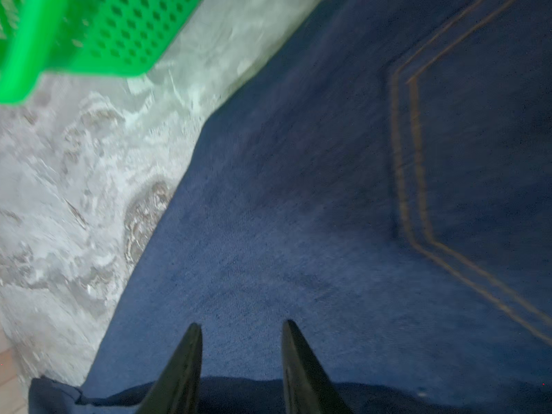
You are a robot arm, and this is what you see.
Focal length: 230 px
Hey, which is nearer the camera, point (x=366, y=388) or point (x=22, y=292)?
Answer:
It looks like point (x=366, y=388) is nearer.
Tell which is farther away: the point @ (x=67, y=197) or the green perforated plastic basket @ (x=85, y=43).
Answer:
The point @ (x=67, y=197) is more distant.
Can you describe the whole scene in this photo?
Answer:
A dark blue denim garment with a stitched pocket fills much of the view, lying on a grey and white marbled surface. Part of a bright green perforated plastic item shows in the top left corner. Two dark gripper fingers reach in from the bottom edge.
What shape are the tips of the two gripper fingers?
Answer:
Narrow and tapered
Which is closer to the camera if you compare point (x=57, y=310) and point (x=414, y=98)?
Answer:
The nearer one is point (x=414, y=98).
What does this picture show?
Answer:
It shows a gripper's dark fingers over a piece of blue denim clothing on a marbled surface, with a green plastic item in the corner.
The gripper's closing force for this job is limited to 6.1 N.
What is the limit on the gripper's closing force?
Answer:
The closing force is limited to 6.1 N.
